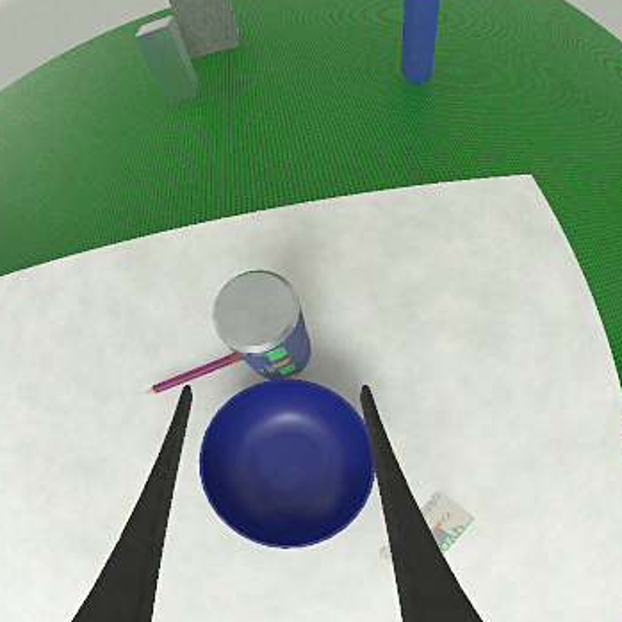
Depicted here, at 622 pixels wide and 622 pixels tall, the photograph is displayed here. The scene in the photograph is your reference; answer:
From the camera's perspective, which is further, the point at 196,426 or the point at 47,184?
the point at 47,184

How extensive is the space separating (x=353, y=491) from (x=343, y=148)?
1501 mm

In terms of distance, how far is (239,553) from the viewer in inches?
11.22

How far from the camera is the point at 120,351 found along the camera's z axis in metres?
0.373

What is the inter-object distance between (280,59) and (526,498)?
2461 millimetres

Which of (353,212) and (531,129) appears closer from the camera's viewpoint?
(353,212)

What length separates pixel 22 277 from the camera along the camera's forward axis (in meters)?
0.433

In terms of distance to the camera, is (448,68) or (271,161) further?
(448,68)

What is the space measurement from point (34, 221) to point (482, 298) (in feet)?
7.267

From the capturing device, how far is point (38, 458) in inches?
12.76

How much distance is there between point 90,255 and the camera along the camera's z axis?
43.2 centimetres

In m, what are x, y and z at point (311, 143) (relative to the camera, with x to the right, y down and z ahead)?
(0.011, -0.789, 1.501)

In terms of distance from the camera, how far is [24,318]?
403 millimetres

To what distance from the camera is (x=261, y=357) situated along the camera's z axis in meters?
0.252

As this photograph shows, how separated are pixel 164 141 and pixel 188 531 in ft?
6.215

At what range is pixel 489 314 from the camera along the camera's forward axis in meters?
0.355

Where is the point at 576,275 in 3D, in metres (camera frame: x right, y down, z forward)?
(0.350, -0.037, 0.360)
